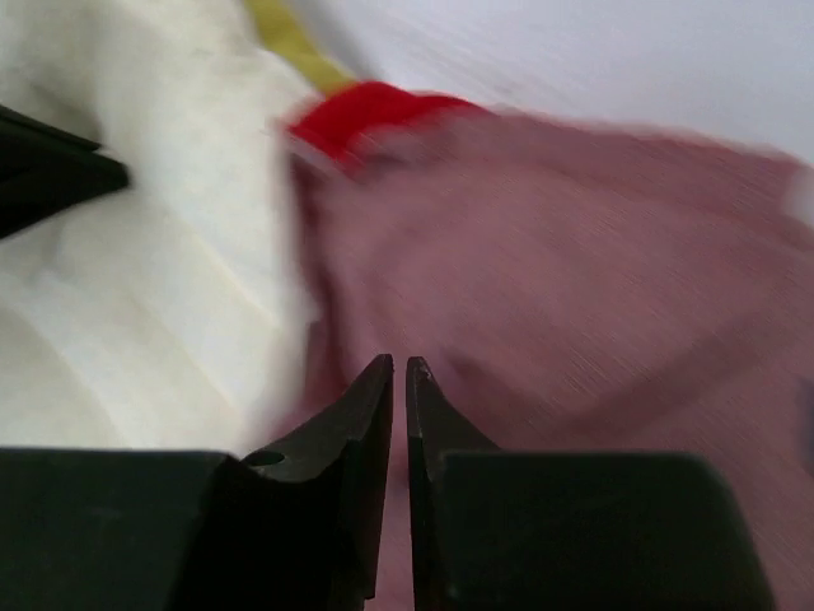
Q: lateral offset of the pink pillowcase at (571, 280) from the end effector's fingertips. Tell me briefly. I'd say 6.2 cm right.
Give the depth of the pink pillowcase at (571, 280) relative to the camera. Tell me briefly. Around 17.4 cm.
